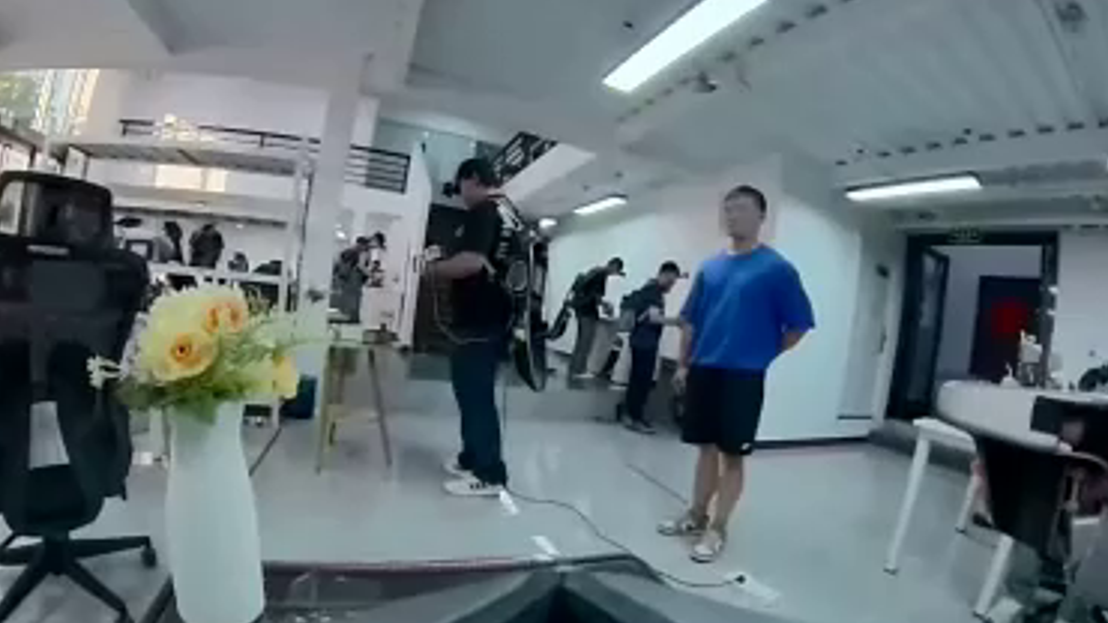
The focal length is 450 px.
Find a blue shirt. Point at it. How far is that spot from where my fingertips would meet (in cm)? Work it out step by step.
Where the fingertips would meet: pixel (583, 557), depth ≈ 11.0 cm
Blue shirt: pixel (750, 301), depth ≈ 182.2 cm
Ahead = object depth − fingertip depth = 182.2 − 11.0 = 171.2 cm
Right of the fingertips ≈ 83.4 cm
Down from the fingertips ≈ -26.4 cm
Total distance = √(ahead² + right² + down²) = √(171.2² + 83.4² + (-26.4)²) = 192.3 cm
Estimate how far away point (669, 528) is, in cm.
214.3
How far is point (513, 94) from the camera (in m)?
3.60
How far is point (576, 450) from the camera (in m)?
3.39
